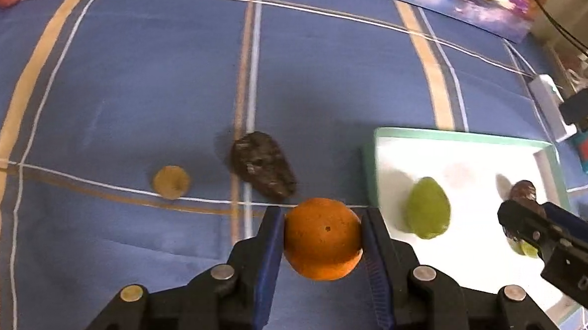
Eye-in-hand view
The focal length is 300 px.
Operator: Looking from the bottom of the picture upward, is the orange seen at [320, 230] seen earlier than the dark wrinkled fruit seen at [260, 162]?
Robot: Yes.
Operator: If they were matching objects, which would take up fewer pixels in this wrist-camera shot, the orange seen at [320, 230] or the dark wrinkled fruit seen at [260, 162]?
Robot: The dark wrinkled fruit.
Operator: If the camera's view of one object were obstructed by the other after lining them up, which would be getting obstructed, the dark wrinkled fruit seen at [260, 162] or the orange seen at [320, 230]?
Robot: The dark wrinkled fruit.
